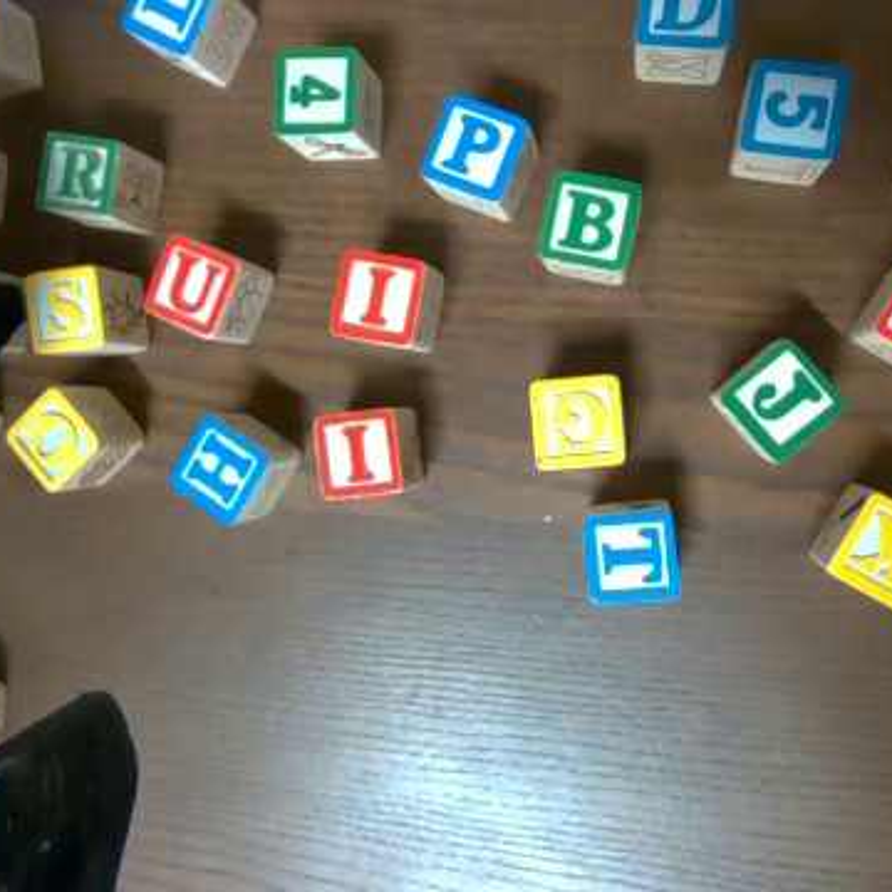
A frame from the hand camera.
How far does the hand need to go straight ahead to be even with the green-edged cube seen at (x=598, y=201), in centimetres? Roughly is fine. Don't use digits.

Twenty centimetres.

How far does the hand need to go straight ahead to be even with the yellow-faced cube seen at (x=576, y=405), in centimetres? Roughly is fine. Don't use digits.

Eighteen centimetres.

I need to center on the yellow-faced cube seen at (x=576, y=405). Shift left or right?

Right.

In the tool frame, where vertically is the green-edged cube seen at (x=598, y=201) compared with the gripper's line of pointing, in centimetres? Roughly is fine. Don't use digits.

Three centimetres up.

